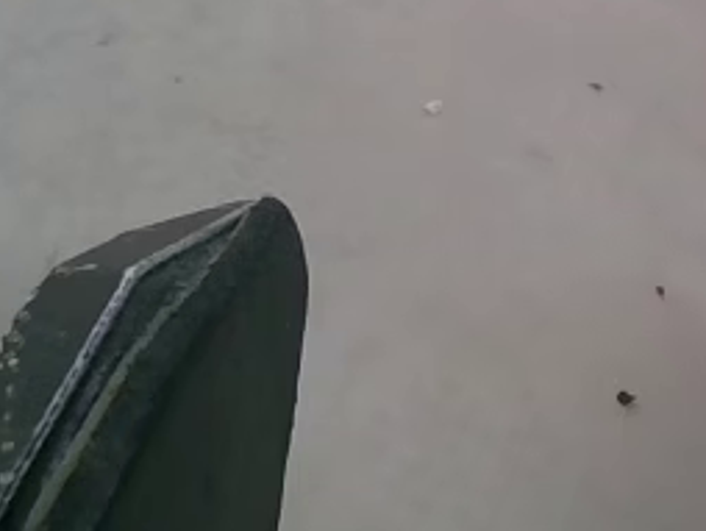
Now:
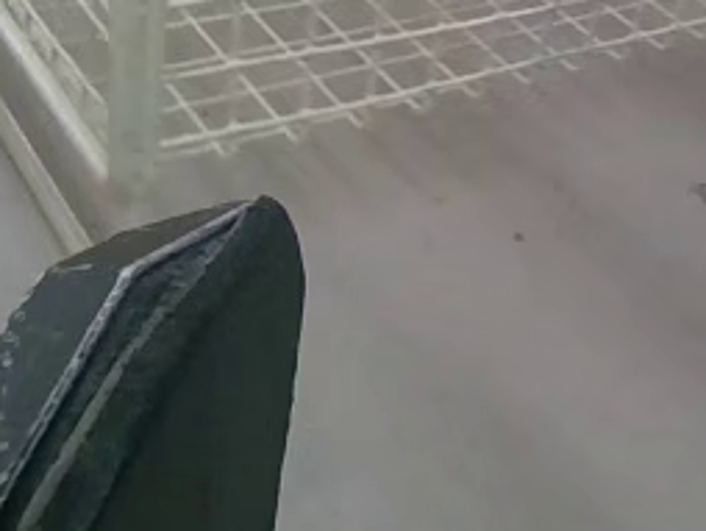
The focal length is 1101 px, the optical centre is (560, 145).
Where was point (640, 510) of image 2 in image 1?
out of view
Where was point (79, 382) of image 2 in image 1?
on the gripper
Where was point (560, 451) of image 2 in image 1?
out of view
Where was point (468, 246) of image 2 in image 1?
out of view
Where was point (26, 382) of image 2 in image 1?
on the gripper
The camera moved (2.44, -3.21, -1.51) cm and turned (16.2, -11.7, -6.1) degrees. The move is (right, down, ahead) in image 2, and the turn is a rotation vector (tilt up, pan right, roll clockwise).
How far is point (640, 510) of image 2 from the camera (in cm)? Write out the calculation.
Same point in image 1: out of view, so can't triangulate
Depth: about 17.7 cm
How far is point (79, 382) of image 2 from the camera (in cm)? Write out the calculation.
Same point in image 1: it moves with the camera, so can't triangulate
Depth: about 6.3 cm
